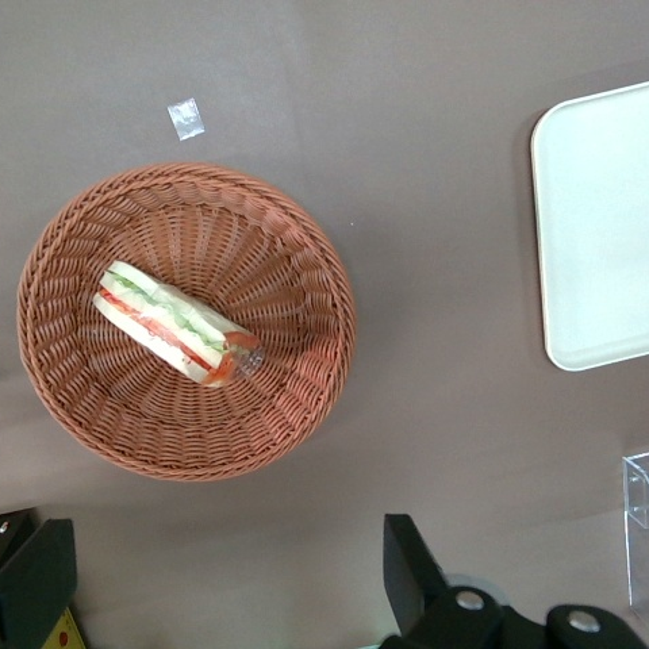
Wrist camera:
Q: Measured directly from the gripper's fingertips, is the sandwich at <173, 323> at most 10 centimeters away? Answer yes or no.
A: no
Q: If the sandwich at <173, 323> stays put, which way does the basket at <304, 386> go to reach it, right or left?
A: left
